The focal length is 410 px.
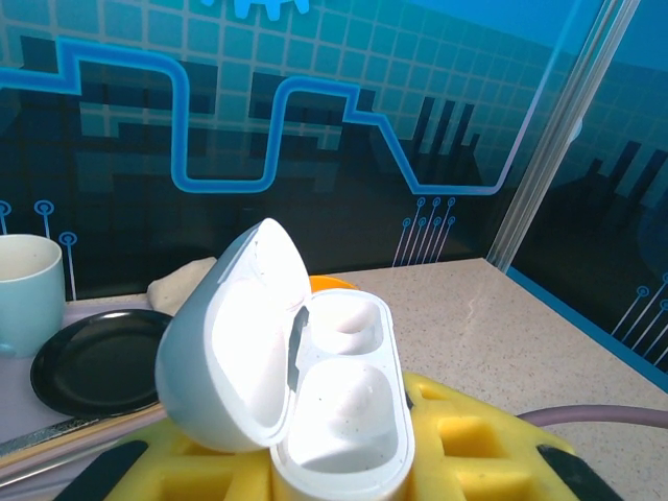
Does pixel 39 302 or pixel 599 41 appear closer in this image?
pixel 39 302

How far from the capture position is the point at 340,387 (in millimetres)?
72

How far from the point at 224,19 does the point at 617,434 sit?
26.08 inches

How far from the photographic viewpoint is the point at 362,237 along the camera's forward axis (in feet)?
2.232

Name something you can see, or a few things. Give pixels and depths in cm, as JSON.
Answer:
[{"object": "white charging case", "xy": [339, 402], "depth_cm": 7.0}]

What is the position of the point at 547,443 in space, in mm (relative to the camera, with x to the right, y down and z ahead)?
(32, 29, 61)

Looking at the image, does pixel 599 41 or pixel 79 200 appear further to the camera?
pixel 599 41

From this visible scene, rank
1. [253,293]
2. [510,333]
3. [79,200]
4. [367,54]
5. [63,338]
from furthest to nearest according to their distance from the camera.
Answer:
[510,333] → [367,54] → [79,200] → [63,338] → [253,293]

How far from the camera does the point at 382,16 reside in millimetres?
504

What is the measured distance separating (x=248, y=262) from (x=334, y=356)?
0.077 feet

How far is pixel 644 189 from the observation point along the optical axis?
654mm

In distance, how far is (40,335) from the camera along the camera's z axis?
15.81 inches

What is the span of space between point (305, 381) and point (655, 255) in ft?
2.554

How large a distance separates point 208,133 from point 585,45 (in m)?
0.650

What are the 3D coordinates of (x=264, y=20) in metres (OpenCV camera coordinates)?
(-0.076, -0.253, 0.444)

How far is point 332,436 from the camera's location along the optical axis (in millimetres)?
65

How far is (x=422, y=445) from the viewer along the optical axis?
62 millimetres

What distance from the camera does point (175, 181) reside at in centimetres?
48.6
